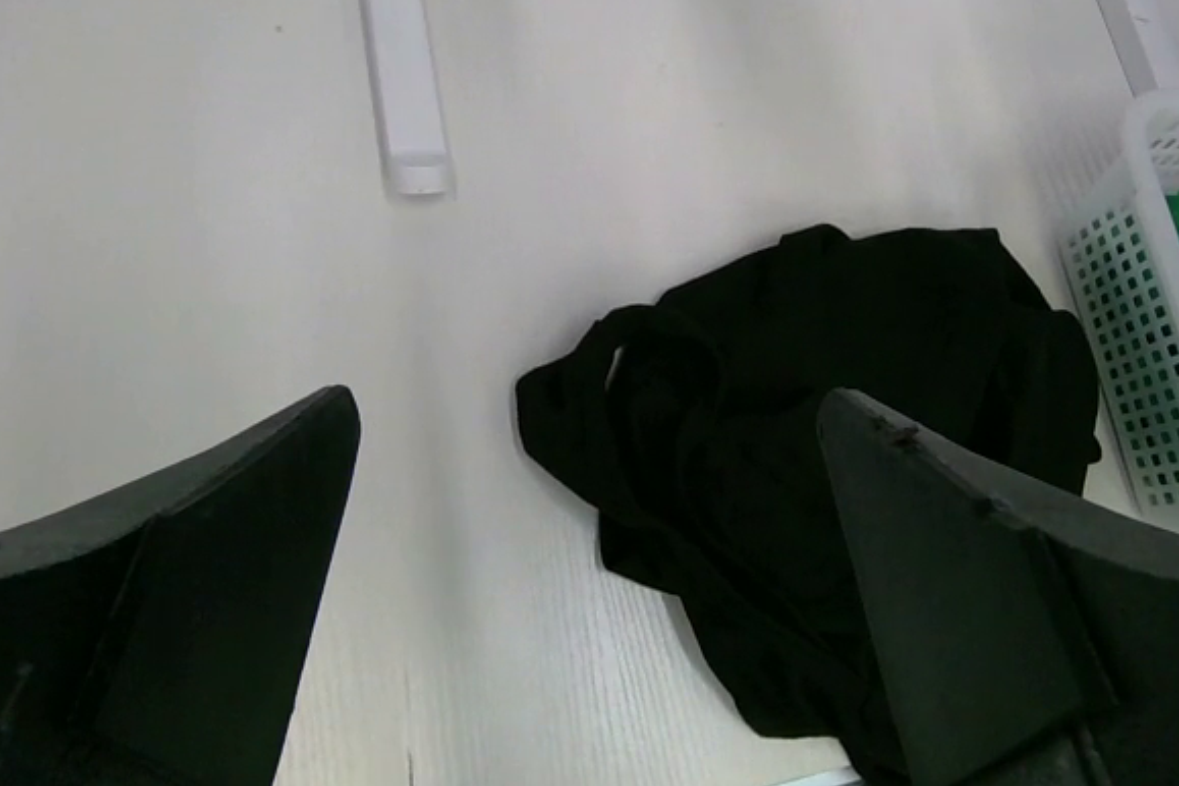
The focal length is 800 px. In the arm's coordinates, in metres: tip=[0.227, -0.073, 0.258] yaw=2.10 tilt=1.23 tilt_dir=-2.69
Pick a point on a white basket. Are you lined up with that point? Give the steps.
White basket: pixel (1169, 398)
Spot straight below the gripper: (491, 525)
Gap right in the image ≈ 0.348 m
Gap up in the image ≈ 0.069 m
Image right, in the arm's axes = (cos(yaw), sin(yaw)) = (cos(2.10), sin(2.10)) = (-0.505, 0.863)
Image up, in the arm's axes = (-sin(yaw), cos(yaw)) = (-0.863, -0.505)
Move = gap right × image right + gap up × image up = 0.348 × (-0.505, 0.863) + 0.069 × (-0.863, -0.505) = (-0.235, 0.265) m
Goal = tip + move = (0.227, -0.073) + (-0.235, 0.265) = (-0.008, 0.192) m
Distance to move = √((-0.235)² + 0.265²) = 0.354 m
Lined up (within 0.02 m)? 0.354 ≥ 0.02, so no
